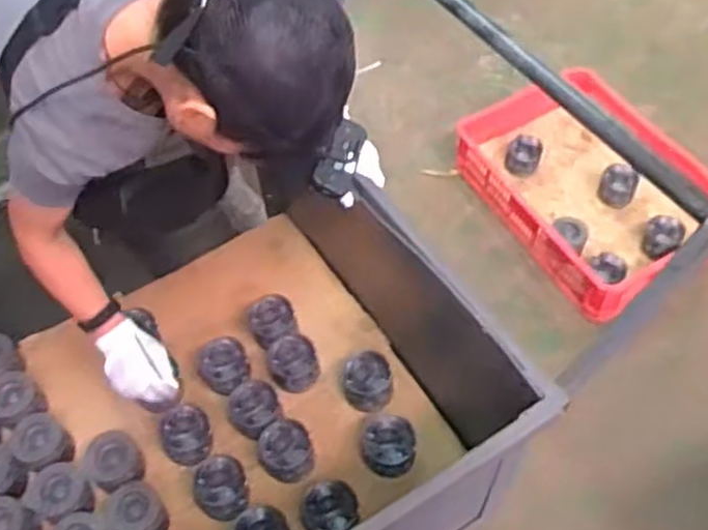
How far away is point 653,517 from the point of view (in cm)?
144.6

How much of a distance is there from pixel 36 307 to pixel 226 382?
0.684 meters

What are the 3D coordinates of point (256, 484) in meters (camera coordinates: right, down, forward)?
(-0.165, 0.373, 1.318)

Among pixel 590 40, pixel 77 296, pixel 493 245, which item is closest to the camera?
pixel 77 296

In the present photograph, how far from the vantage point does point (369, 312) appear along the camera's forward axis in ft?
4.855

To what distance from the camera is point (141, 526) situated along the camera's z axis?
1.207 meters

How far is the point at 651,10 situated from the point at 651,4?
0.089 ft

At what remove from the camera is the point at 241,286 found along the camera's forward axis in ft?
5.202

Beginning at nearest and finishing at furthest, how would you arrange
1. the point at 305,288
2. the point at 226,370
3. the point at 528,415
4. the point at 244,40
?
the point at 244,40
the point at 528,415
the point at 226,370
the point at 305,288

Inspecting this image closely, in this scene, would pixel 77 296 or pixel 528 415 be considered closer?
pixel 528 415

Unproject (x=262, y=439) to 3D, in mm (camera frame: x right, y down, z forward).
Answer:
(-152, 291, 1297)

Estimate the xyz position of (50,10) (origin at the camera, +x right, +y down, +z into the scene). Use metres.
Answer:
(-0.333, -0.279, 0.835)

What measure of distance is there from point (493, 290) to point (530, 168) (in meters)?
0.383

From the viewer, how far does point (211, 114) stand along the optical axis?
2.622 feet

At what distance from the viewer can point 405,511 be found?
939mm

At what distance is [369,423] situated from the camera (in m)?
1.313

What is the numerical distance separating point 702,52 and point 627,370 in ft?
4.512

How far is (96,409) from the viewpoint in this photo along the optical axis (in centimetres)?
146.6

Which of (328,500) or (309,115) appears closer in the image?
(309,115)

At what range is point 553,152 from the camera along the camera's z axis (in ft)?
6.820

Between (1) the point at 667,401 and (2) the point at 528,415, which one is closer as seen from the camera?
(2) the point at 528,415

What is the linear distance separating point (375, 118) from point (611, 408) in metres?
1.056

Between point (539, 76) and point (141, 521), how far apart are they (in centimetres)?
89.2
